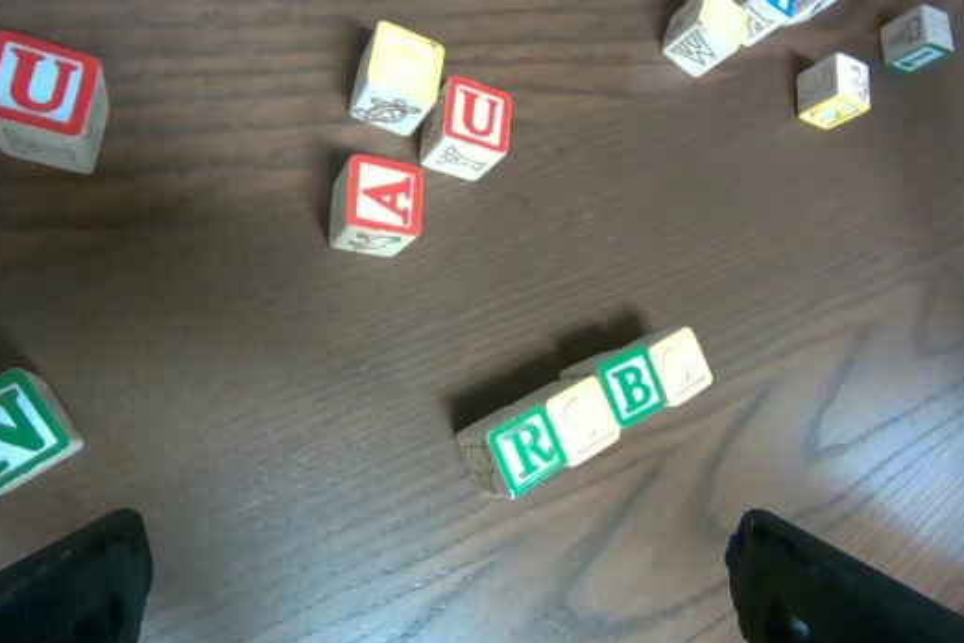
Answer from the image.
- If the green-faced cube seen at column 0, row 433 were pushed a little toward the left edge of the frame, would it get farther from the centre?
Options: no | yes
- yes
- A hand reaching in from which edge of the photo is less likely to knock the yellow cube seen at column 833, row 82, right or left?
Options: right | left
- left
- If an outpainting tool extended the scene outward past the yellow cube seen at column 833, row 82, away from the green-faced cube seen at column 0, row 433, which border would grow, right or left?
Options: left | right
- right
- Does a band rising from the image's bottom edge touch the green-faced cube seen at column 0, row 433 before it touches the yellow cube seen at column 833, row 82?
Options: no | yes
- yes
